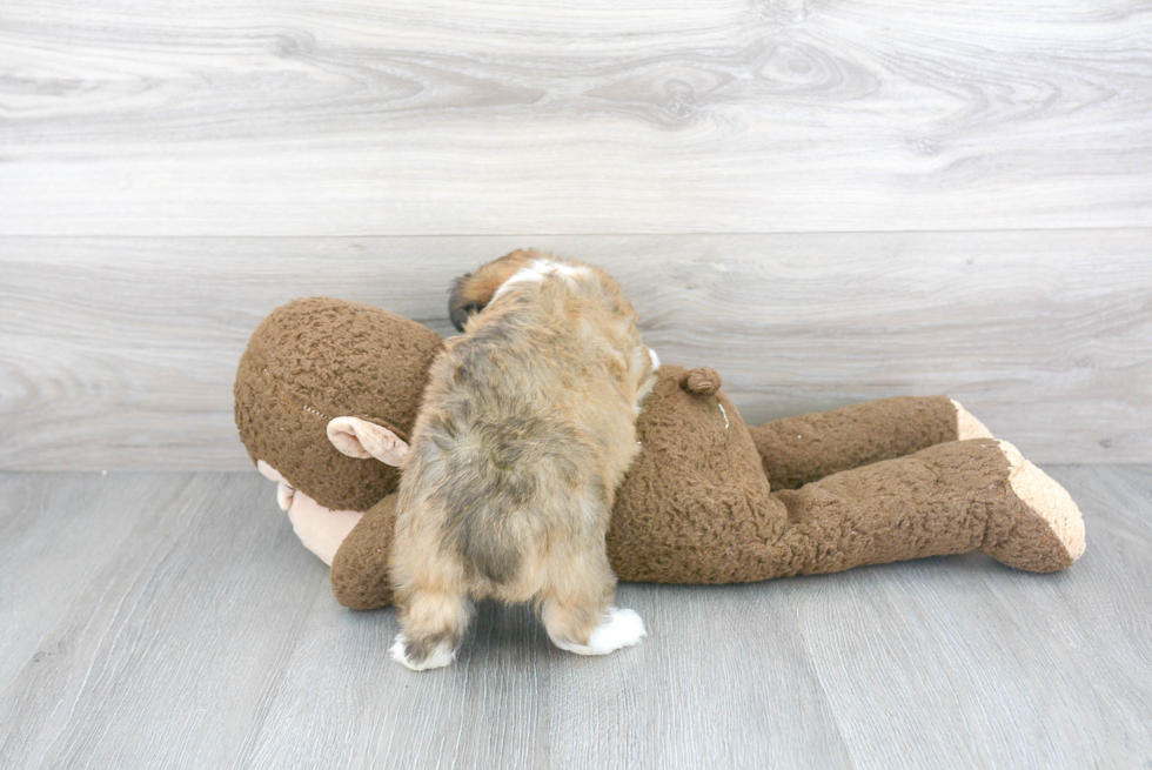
Width across the puppy at (522, 460), please.
Answer: 13.8 centimeters
Depth of the puppy at (522, 460) from the viewer?
Answer: 67.2 centimeters
